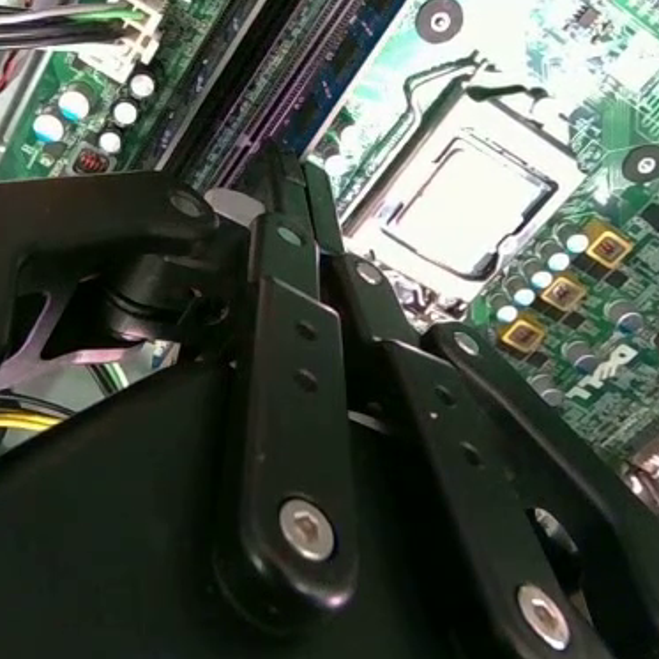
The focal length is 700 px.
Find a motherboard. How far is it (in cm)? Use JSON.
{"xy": [537, 82], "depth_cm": 18.4}
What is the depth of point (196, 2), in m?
0.174
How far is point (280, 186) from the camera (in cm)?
14.7
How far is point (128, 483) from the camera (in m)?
0.068
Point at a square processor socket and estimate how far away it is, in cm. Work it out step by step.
Pixel: (477, 179)
Edge pixels: (406, 275), (526, 120)
Apparent size = √((526 - 406)² + (275 - 120)²) = 196 px
Physical size ≈ 5.5 cm
Distance from the camera = focal length × physical size / apparent size = 700 × 5.5 / 196 = 19.6 cm
